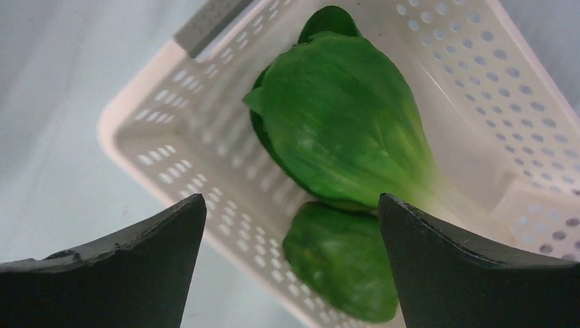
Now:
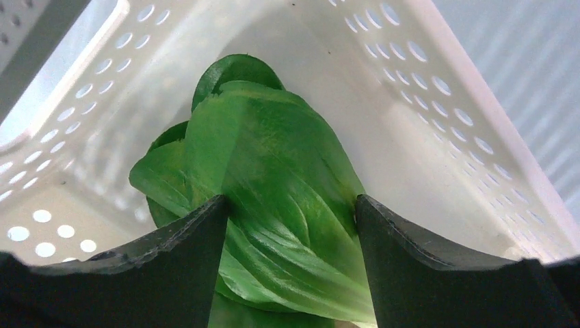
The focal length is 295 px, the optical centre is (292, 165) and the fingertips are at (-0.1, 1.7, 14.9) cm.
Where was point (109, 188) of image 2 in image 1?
[215, 136]
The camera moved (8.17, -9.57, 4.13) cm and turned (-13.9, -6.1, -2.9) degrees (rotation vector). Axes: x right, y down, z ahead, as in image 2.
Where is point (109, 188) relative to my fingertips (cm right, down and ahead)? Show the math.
Match in image 1: (215, 136)
Lens distortion: small
Corrected for the turn = (215, 136) rotated by (13.9, 6.1, 2.9) degrees = (248, 59)
Parallax in x = 248 − 109 = 139 px
Pixels from centre = 248 − 292 = -44 px
Depth = (focal length × move right − pixels from centre × move ahead) / parallax = (295 × 8.17 − (-44) × 4.13) / 139 = (2410.15 − (-181.72)) / 139 = 2591.87 / 139 = 18.6 cm
Right of the camera = (x − centre x) × depth / focal length = (109 − 292) × 18.6 / 295 = -11.5 cm
Down from the camera = (y − centre y) × depth / focal length = (188 − 165) × 18.6 / 295 = 1.5 cm
From the fingertips = (right, down, depth) − fingertips = (-11.5, 1.5, 18.6) − (-0.1, 1.7, 14.9) = (-11.4, -0.2, 3.7) cm
If I closed now, would that point be between the fingertips? no
